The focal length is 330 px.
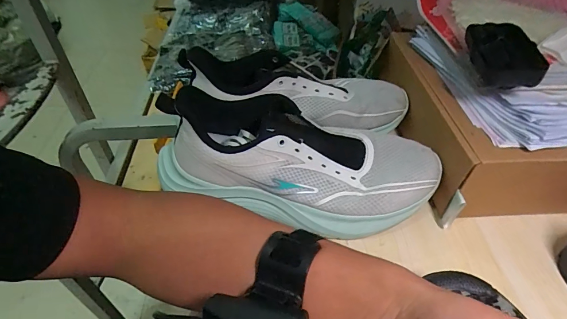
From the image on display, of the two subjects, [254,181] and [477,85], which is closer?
[254,181]

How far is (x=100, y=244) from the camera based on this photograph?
0.814 ft

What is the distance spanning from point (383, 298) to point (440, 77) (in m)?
0.290

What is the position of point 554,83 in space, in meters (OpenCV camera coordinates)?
(0.269, -0.076, 0.329)

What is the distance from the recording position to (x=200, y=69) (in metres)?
0.355

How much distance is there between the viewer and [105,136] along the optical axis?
57.9 centimetres

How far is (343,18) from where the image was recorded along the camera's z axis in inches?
45.60

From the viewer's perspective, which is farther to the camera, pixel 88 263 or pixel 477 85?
pixel 477 85

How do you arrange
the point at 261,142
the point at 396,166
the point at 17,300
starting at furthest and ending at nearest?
1. the point at 17,300
2. the point at 396,166
3. the point at 261,142

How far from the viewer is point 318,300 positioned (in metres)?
0.220

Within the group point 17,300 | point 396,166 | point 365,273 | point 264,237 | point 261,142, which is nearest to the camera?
point 365,273

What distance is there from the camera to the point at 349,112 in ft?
1.258

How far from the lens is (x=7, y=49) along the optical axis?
5.418 ft

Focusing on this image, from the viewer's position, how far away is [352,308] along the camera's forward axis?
212 mm

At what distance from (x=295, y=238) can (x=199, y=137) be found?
0.397 ft

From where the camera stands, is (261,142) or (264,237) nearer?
(264,237)

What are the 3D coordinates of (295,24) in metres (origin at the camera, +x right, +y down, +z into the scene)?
(0.047, -0.537, 1.320)

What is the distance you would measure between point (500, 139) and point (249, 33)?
3.474ft

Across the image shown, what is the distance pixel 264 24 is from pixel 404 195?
1.106 meters

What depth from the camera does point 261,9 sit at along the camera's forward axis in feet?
4.164

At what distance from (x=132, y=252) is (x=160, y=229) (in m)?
0.027

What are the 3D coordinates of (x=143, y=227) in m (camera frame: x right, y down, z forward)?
(-0.108, 0.053, 0.256)

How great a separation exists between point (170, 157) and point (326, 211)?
16.2 cm
